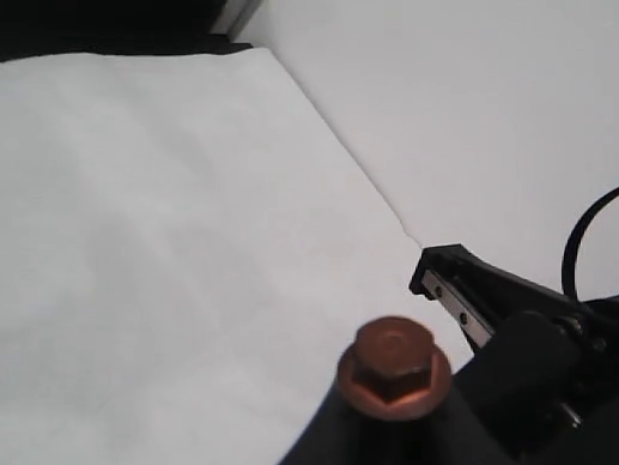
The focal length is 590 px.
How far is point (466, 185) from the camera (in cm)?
73.1
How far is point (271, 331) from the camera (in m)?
0.51
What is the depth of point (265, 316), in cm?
51.2
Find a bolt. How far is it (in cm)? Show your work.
Position in the image: (394, 367)
Edge pixels: (369, 415), (425, 327)
Span in pixels = √((425 - 369)² + (415 - 327)²) = 104 px
Physical span ≈ 1.7 cm
Depth = focal length · physical span / span in pixels = 590 · 1.7 / 104 = 9.6 cm
